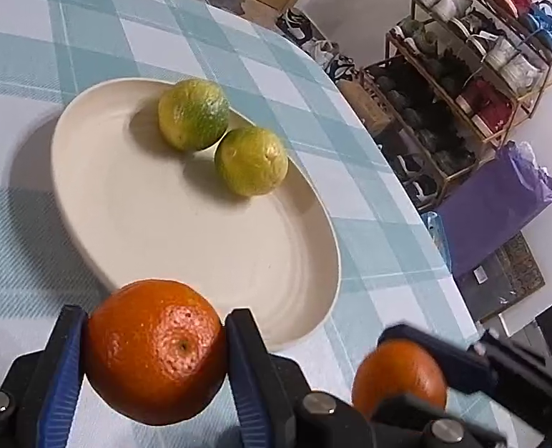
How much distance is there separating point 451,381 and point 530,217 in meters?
1.405

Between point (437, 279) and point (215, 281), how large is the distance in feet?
0.963

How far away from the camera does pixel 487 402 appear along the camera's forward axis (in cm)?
37.8

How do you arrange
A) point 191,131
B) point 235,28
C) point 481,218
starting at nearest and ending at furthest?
point 191,131, point 235,28, point 481,218

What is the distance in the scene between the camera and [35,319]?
159 millimetres

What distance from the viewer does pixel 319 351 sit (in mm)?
263

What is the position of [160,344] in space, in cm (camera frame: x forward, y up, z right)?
(10.0, -2.9, -2.7)

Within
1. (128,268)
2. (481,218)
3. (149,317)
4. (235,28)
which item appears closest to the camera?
(149,317)

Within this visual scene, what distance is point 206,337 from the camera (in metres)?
0.109

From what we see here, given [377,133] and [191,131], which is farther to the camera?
[377,133]

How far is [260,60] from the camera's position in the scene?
48.6 centimetres

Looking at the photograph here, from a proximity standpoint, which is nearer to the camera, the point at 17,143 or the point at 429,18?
the point at 17,143

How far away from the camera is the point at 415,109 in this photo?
1.663 m

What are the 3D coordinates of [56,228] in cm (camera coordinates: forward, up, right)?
(19.1, -0.3, -10.4)

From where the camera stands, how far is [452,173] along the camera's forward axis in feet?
5.128

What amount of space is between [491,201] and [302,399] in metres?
1.511

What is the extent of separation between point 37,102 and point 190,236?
0.405 feet

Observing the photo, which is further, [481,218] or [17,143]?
[481,218]

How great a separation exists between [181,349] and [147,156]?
0.180m

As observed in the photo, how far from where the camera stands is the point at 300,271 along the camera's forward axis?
0.931ft

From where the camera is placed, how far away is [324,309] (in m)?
0.247

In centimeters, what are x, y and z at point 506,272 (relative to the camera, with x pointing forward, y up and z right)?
(150.8, -18.6, 89.5)

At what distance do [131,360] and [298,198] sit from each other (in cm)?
23.1
